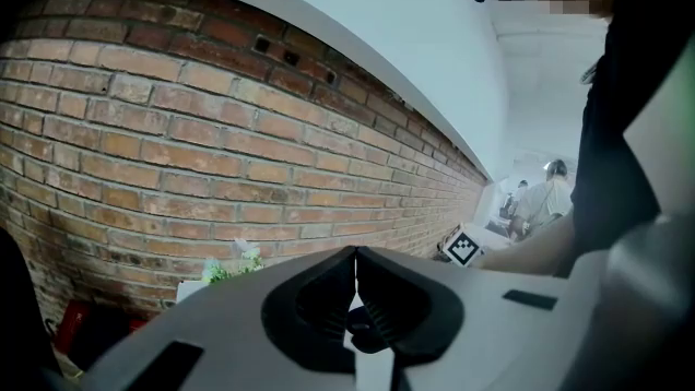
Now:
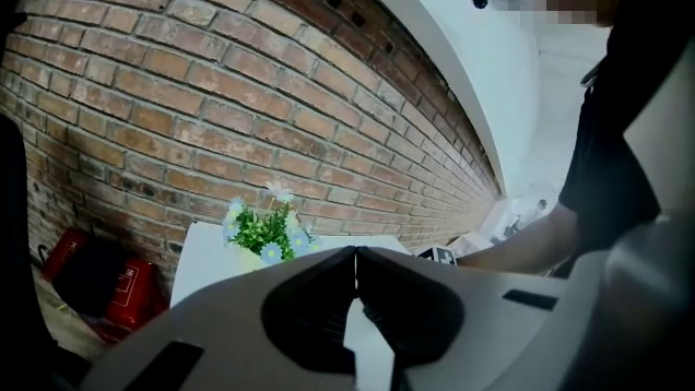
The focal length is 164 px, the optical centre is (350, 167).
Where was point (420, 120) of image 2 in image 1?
[380, 139]
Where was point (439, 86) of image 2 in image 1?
[394, 101]
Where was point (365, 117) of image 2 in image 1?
[319, 153]
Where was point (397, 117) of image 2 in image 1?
[354, 143]
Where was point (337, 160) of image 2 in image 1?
[300, 200]
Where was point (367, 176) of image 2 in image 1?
[336, 206]
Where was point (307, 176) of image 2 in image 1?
[274, 221]
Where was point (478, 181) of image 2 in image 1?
[458, 176]
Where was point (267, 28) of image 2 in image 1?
[201, 92]
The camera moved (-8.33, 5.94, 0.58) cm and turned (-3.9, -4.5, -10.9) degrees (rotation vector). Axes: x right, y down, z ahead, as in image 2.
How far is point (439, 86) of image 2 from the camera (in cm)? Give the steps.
Same point in image 1: (394, 101)
Lens distortion: too large to triangulate
Estimated depth ~ 55.6 cm
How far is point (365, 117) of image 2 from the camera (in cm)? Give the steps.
Same point in image 1: (319, 153)
Lens distortion: small
With the camera's turn undone = (319, 153) rotated by (3.9, 4.5, 10.9) degrees = (336, 138)
Disparity in x = 336 - 365 = -29 px
Pixels from centre = 336 - 350 = -14 px
Depth = (focal length * move right - pixels from centre * move ahead) / disparity = (164 * (-8.33) - (-14) * 0.58) / (-29) = (-1366.12 - (-8.12)) / (-29) = -1358 / (-29) = 46.8 cm
